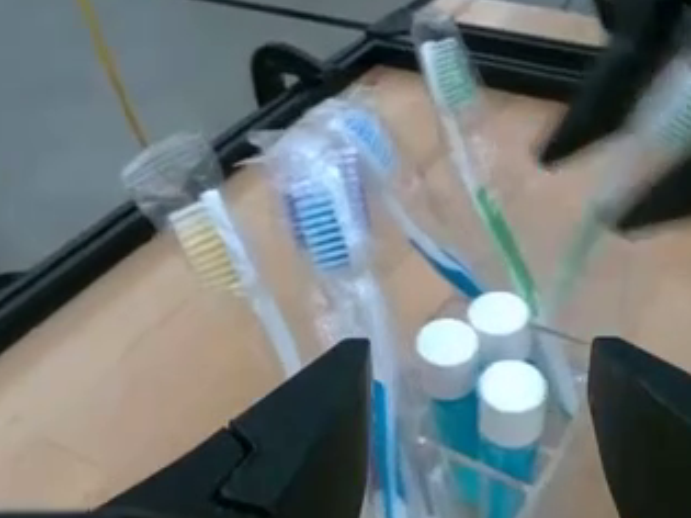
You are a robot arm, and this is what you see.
**Question:** Tell me which of point (246, 141) and point (518, 207) is more distant from the lens.
A: point (246, 141)
B: point (518, 207)
**Answer:** A

**Question:** Quick one: depth of point (615, 128)?
A: 52.1 cm
B: 27.5 cm
C: 7.6 cm
D: 14.5 cm
**Answer:** B

**Question:** Estimate the camera's range to point (5, 75).
A: 420.4 cm
B: 277.2 cm
**Answer:** B

**Question:** Which of these is closer to the viewer: point (656, 16) or point (14, 25)?
A: point (656, 16)
B: point (14, 25)
**Answer:** A

**Question:** Checking: how far is point (5, 75) from point (615, 128)?
A: 292.5 cm
B: 145.6 cm
**Answer:** A

**Question:** What's the range from the camera to point (5, 266)?
A: 52.1 cm
B: 188.6 cm
C: 358.9 cm
D: 99.1 cm
**Answer:** B

**Question:** For the log: distance between point (5, 266) and point (14, 25)?
A: 81.5 cm
B: 38.4 cm
C: 173.0 cm
**Answer:** C

